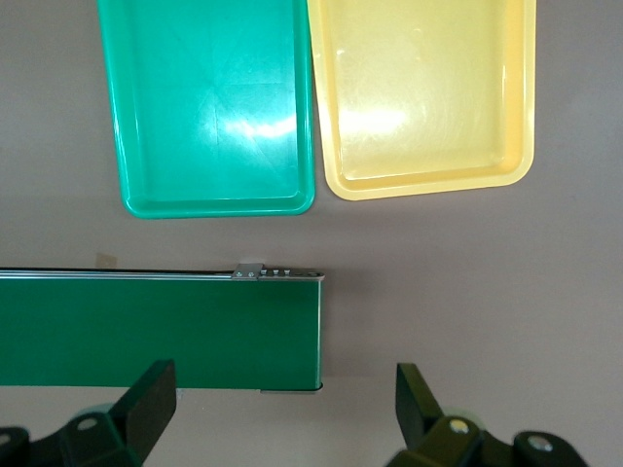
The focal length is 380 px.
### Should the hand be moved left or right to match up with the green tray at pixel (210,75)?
left

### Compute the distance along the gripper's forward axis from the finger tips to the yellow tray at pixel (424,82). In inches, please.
13.5 in

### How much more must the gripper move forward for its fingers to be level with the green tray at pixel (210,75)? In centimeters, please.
34.8 cm

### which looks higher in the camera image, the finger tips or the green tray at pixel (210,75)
the green tray at pixel (210,75)

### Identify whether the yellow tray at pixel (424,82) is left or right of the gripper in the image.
right

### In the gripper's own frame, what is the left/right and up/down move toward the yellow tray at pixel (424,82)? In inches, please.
6.2 in right, then 8.6 in up

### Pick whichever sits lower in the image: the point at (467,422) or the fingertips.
the point at (467,422)

